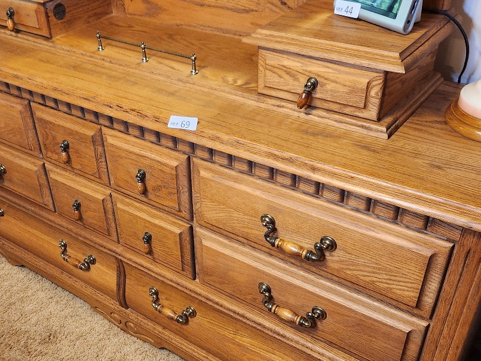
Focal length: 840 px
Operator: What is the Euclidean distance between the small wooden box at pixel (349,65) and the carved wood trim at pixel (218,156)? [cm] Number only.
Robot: 30.6
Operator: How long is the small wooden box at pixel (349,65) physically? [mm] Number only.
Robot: 371
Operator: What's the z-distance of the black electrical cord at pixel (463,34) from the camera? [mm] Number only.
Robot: 1649
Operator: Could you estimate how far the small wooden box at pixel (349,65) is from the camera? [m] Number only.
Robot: 1.532
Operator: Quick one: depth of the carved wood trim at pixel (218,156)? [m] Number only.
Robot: 1.656
